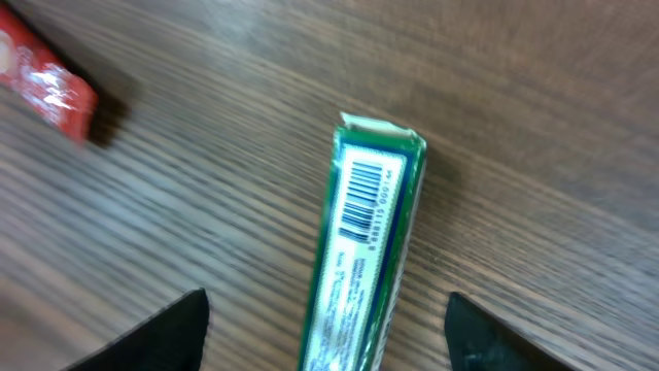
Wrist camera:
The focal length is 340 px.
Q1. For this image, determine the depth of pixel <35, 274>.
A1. 7.1 in

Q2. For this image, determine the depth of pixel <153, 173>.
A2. 5.9 in

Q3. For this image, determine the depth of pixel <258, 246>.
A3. 5.6 in

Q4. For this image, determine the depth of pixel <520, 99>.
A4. 4.3 in

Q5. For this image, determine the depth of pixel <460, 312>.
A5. 3.3 in

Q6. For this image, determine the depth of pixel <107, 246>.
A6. 6.5 in

